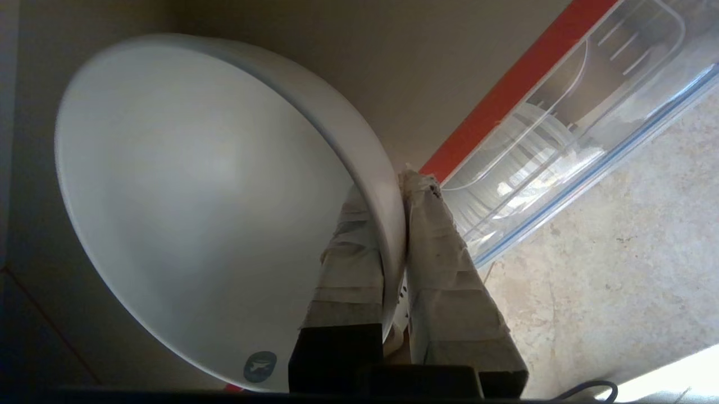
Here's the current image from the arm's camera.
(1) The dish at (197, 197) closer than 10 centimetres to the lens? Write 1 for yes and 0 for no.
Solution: 0
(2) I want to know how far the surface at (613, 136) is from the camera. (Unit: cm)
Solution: In camera coordinates, the surface at (613, 136) has a depth of 27.0 centimetres.
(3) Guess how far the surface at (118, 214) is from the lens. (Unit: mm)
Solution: The range from the camera to the surface at (118, 214) is 145 millimetres.
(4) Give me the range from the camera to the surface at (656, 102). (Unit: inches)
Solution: Looking through the camera, the surface at (656, 102) is about 9.8 inches away.
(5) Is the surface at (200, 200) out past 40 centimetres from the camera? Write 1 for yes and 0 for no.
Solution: 0
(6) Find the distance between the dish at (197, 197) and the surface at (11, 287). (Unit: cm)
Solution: Measured in 3D, the distance from the dish at (197, 197) to the surface at (11, 287) is 36.4 centimetres.
